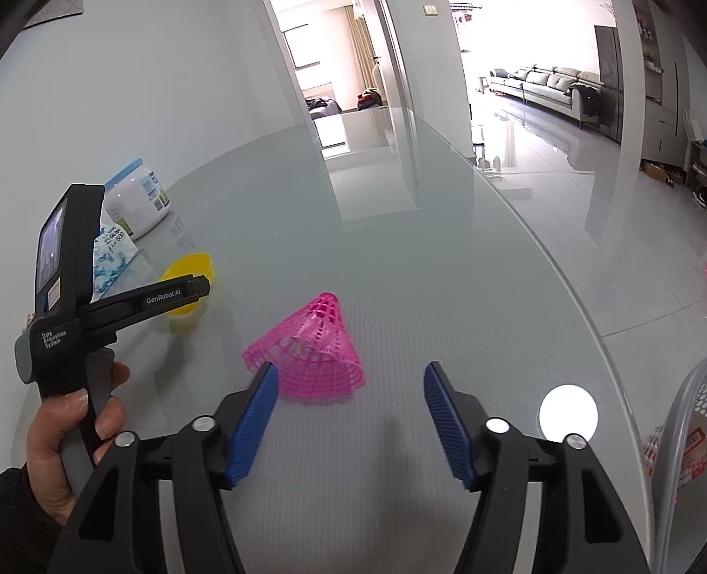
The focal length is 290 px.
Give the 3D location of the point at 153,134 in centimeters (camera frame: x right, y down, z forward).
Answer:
(-78.5, -62.2, 80.5)

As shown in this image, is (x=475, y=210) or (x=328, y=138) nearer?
(x=475, y=210)

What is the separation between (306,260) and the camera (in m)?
0.263

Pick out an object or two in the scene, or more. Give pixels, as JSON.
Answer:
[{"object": "pink mesh cone", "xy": [310, 352]}, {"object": "perforated grey basket", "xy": [683, 429]}]

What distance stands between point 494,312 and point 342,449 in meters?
0.128

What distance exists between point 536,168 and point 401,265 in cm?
245.4

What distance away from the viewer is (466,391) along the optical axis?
14.1 cm

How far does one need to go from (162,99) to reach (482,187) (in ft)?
4.258

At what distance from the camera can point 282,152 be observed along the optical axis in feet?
2.023

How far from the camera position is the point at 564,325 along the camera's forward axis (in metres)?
0.150

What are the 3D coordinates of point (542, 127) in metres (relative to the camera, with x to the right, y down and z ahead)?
(2.453, -2.125, 2.681)

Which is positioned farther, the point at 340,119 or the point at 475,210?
the point at 340,119

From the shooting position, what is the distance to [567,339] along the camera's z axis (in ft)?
0.467

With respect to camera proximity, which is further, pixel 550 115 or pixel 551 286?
pixel 550 115

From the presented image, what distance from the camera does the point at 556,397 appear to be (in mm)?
121

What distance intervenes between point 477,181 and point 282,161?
404 mm

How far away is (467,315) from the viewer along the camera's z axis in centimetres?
17.8

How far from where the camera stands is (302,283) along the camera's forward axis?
239 millimetres
